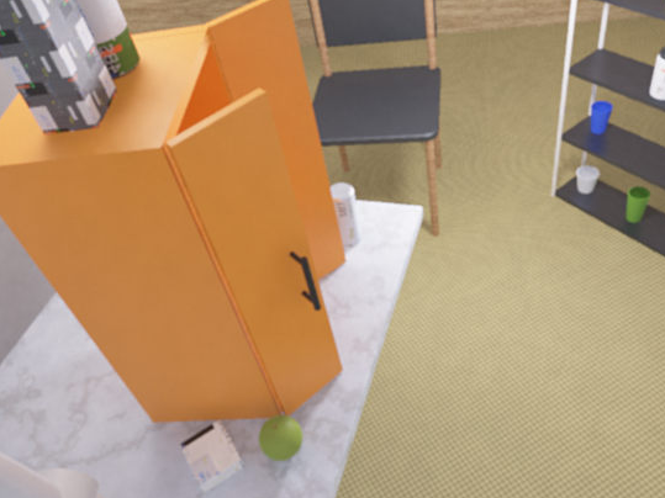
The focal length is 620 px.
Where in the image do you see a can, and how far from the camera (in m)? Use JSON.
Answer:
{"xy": [347, 213], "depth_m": 1.220}

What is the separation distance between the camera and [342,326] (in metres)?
1.152

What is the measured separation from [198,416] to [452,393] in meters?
0.969

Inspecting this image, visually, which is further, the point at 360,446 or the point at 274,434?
the point at 360,446

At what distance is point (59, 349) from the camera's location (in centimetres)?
122.6

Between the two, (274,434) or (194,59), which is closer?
(194,59)

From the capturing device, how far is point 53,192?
2.276ft

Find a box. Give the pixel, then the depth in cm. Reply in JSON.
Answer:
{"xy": [36, 31], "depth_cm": 60.6}

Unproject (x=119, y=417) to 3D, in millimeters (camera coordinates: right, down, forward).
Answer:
(-374, 295, 1095)

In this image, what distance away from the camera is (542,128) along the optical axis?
258.2 cm

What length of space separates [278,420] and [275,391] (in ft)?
0.147

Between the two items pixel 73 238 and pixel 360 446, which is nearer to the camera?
pixel 73 238

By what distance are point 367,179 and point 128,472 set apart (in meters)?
1.724

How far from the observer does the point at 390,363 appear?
192.7cm

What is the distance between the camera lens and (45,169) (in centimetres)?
66.9

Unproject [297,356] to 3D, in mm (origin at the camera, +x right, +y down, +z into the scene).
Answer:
(-54, 168, 973)

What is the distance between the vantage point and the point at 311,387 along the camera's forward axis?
1043 mm

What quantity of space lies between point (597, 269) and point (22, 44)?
186.6cm

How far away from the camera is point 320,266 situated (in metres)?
1.219
